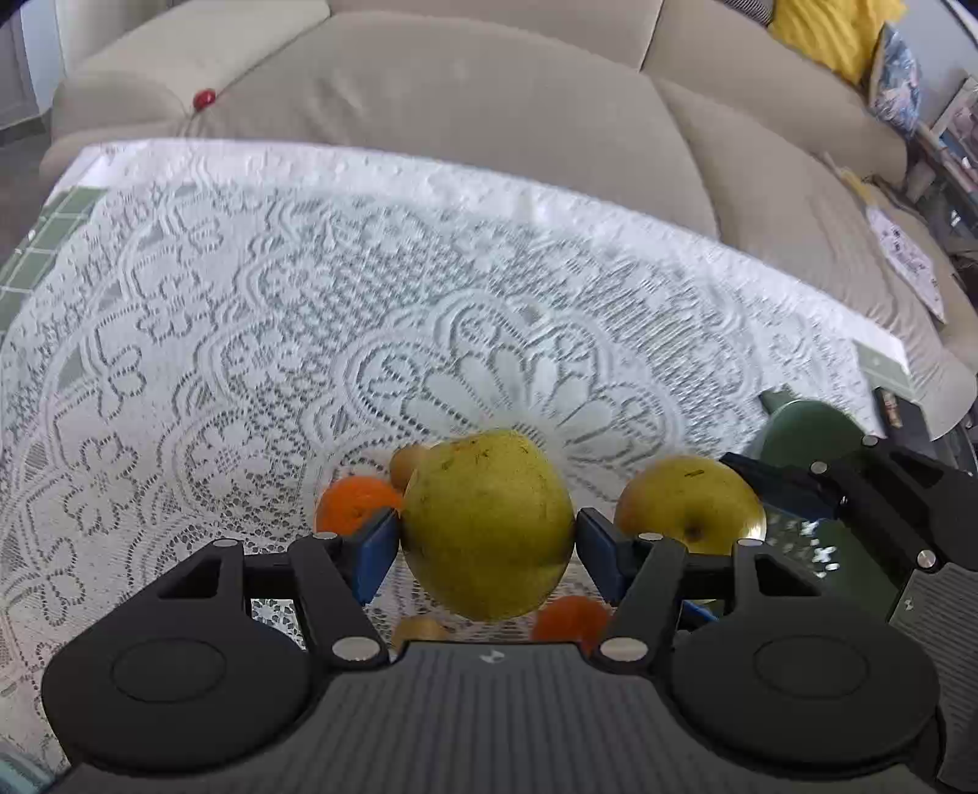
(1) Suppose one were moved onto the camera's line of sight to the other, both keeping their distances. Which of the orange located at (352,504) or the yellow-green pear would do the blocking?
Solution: the yellow-green pear
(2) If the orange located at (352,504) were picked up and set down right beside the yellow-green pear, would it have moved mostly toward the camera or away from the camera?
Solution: toward the camera
